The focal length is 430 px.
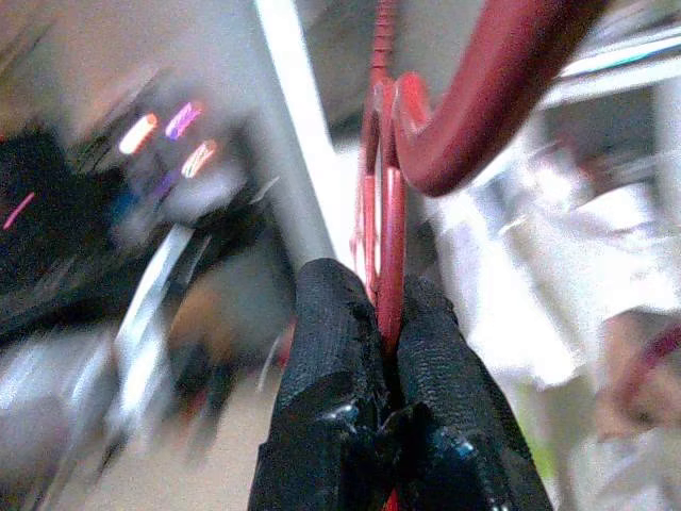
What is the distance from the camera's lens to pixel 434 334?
0.07 m

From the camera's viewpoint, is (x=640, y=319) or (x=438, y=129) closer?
(x=438, y=129)

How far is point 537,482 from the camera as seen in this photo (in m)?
0.06

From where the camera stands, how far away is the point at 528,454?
0.197 ft

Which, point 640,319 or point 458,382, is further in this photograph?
point 640,319

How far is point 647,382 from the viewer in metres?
0.41

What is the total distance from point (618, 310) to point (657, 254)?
0.07 meters

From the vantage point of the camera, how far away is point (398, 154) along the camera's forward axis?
0.07 m

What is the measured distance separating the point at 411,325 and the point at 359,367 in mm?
15

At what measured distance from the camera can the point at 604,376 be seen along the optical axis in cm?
45.7

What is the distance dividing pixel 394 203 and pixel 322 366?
0.03m

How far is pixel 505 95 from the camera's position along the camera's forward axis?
0.154 ft

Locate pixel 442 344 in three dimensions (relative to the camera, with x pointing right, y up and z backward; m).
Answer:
(0.016, -0.014, -0.068)

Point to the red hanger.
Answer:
(480, 96)

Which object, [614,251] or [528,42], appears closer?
[528,42]

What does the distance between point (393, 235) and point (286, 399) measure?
3.0cm

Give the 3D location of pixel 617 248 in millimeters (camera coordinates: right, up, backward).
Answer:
(273, 6, -426)

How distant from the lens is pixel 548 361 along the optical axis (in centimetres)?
51.4
